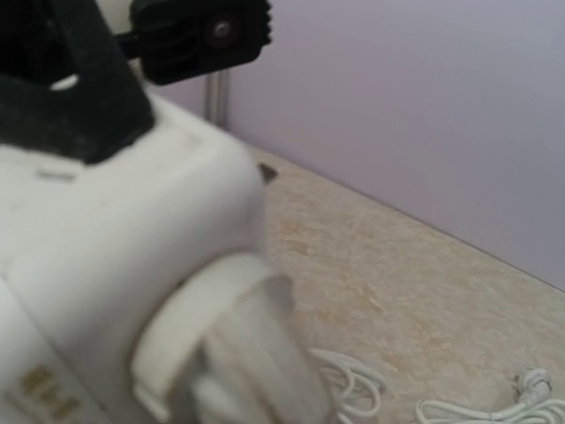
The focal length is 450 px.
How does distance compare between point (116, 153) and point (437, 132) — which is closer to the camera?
point (116, 153)

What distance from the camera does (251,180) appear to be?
0.07 metres

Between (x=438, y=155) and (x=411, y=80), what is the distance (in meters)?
0.11

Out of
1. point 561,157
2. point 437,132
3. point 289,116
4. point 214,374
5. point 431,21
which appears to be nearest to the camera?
point 214,374

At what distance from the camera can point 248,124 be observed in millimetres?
847

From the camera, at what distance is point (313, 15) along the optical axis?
2.205 feet

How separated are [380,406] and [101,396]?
0.38 m

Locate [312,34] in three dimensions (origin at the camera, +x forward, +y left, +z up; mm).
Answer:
(686, -55, 283)

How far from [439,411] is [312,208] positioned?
363 mm

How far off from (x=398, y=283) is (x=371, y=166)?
228 mm

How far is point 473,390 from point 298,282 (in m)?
0.23

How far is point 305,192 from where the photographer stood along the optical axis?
2.325ft

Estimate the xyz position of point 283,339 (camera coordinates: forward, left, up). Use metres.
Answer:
(0.066, -0.001, -0.019)

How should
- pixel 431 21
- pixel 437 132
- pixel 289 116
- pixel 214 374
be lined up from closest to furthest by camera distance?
1. pixel 214 374
2. pixel 431 21
3. pixel 437 132
4. pixel 289 116

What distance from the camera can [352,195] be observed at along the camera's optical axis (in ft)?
2.35

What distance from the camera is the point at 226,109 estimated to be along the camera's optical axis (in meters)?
0.87

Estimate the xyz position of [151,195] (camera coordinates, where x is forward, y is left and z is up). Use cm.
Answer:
(6.1, 1.7, 0.2)

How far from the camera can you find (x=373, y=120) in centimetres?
67.0

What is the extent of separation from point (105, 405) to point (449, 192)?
63.2cm

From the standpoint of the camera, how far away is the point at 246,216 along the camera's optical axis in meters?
0.07

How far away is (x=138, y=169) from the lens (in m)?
0.07

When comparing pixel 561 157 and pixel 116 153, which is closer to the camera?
pixel 116 153

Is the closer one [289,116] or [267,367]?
[267,367]
